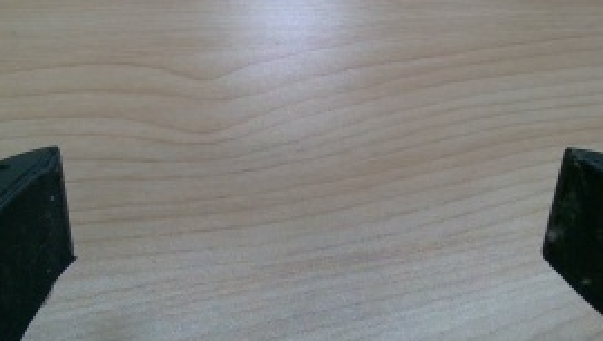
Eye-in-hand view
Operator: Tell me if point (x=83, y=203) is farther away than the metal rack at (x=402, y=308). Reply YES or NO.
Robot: Not in frame
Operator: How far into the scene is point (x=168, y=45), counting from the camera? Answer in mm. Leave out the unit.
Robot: 193
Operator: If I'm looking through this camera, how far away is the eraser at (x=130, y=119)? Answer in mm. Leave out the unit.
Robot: Eraser not visible
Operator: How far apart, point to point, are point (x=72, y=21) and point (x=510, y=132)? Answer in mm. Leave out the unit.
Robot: 181
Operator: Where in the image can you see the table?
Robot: (x=320, y=12)
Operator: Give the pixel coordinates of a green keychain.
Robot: Green keychain not visible
